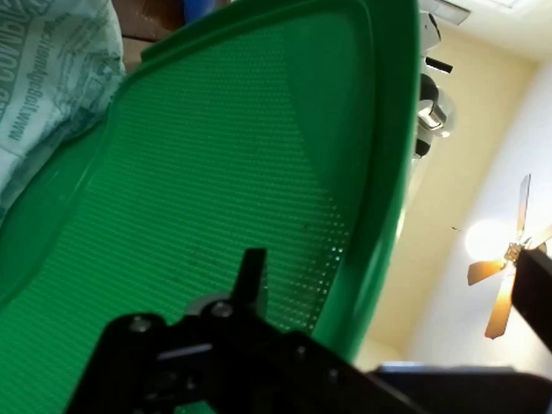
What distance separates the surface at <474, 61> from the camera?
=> 330.1 centimeters
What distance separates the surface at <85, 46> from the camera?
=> 24.7 centimeters
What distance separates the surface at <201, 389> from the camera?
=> 11.7 centimeters
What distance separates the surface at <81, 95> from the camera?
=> 25.7 centimeters
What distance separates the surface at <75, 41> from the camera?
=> 24.3 centimeters
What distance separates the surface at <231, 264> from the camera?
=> 19.3 centimeters
